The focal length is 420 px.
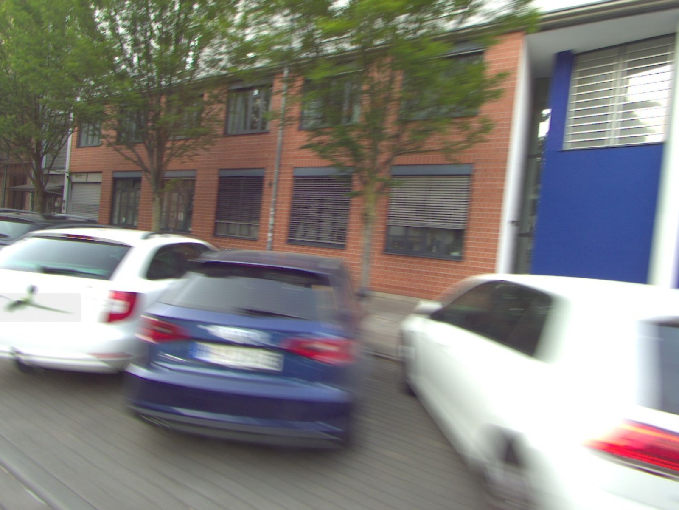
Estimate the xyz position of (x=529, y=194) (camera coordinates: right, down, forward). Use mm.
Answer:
(6694, -2032, 15135)

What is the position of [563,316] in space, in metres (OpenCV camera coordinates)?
(1.18, 0.32, 2.26)

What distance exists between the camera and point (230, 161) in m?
15.9

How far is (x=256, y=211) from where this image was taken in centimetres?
1524

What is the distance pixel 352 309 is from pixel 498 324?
1.20 metres

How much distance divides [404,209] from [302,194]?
3761mm

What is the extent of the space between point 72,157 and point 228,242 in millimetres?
12505

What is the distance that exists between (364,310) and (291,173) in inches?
427

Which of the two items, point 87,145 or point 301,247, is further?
point 87,145

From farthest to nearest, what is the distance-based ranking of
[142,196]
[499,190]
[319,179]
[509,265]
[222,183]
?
[142,196] > [222,183] > [319,179] > [509,265] > [499,190]

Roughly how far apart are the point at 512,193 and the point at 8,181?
1143 inches

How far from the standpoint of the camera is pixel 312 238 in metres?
13.9

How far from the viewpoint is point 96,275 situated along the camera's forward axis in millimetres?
3536

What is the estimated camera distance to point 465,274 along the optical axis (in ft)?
37.0

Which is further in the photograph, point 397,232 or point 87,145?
point 87,145

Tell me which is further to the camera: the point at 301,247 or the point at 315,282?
the point at 301,247

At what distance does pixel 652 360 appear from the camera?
5.75 feet

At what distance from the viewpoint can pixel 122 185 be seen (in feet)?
66.7

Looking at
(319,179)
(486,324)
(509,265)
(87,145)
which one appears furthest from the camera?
(87,145)

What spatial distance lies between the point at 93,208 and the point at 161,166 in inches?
529

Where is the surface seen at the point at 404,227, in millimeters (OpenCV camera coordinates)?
(1896, -762, 12328)

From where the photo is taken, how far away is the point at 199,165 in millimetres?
16738

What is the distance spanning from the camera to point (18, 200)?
24802mm
